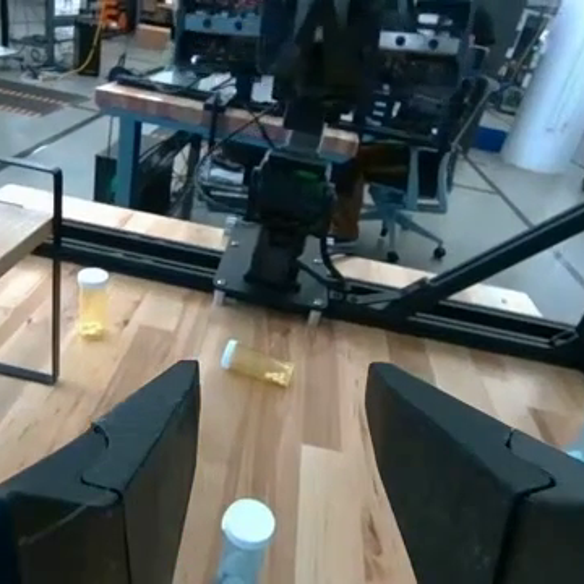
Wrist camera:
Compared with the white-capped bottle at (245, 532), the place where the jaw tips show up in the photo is higher.
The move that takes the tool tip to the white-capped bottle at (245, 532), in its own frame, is 1.0 cm to the left, 14.8 cm down and 11.2 cm forward.
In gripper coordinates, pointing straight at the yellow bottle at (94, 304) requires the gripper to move down.
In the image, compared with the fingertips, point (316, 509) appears lower.
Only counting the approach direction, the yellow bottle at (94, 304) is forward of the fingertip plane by 34.5 cm.
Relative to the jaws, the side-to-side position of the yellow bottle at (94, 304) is 14.6 cm to the left.
